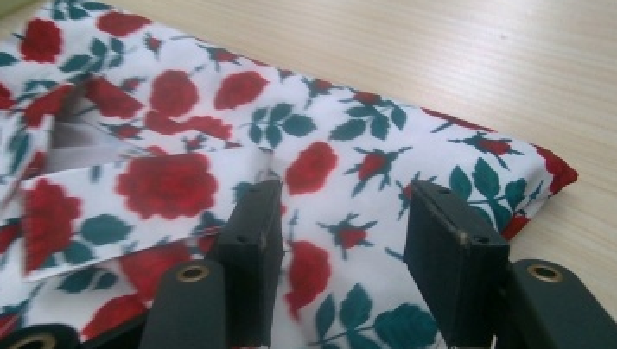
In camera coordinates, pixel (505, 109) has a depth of 21.8 cm.
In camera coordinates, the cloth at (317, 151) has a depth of 18.9 cm.
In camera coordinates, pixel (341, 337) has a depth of 11.8 cm.
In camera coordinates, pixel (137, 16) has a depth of 26.1 cm.
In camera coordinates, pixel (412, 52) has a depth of 25.9 cm.
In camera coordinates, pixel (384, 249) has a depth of 14.1 cm.
